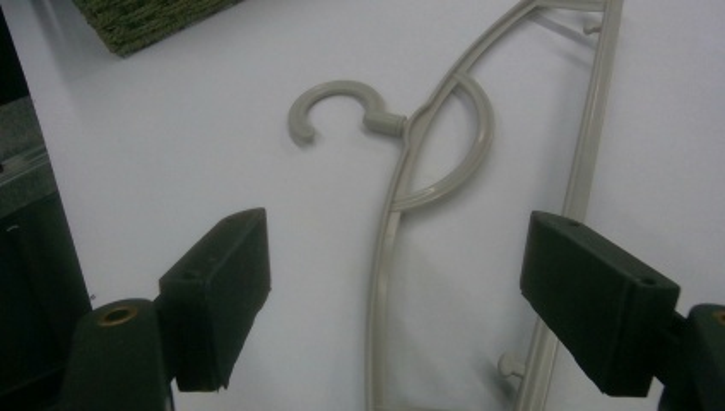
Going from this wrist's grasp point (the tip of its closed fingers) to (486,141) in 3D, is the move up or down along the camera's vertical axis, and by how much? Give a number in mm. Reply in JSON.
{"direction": "up", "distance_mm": 46}

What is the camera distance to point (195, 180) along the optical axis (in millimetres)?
241

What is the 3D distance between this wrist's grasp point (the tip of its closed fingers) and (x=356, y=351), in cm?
9.3

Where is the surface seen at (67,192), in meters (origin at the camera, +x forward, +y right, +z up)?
(0.245, -0.195, 0.008)

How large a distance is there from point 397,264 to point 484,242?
0.049 m

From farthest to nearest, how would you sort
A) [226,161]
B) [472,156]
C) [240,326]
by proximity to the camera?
[226,161] > [472,156] > [240,326]

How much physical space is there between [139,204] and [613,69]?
332mm

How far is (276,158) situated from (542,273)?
18.9 centimetres

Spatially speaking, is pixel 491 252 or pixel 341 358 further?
pixel 491 252

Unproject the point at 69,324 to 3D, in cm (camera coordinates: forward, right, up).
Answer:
(25.0, -19.8, -8.1)

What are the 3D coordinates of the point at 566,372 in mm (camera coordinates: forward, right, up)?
(165, 91, -74)

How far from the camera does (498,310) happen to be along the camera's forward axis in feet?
0.597

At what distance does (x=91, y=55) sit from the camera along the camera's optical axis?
1.058ft

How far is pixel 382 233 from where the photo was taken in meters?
0.205

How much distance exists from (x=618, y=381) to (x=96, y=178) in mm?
294

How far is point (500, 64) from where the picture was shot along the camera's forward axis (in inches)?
10.69

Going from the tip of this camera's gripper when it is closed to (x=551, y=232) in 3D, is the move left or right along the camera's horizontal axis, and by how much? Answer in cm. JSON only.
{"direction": "right", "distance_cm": 3.6}

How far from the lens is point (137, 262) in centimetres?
21.3

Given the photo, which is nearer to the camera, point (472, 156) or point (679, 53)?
point (472, 156)

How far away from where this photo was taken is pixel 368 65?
0.284 m

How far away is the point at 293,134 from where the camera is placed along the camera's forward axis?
0.254 m

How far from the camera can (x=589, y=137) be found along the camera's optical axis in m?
0.224

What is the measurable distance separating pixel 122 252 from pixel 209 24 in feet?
0.725

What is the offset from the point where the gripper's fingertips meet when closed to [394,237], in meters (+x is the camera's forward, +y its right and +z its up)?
(0.093, 0.009, -0.011)

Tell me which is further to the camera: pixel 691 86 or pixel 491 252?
pixel 691 86

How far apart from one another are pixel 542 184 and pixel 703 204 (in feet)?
0.267

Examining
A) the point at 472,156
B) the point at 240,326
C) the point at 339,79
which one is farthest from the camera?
the point at 339,79
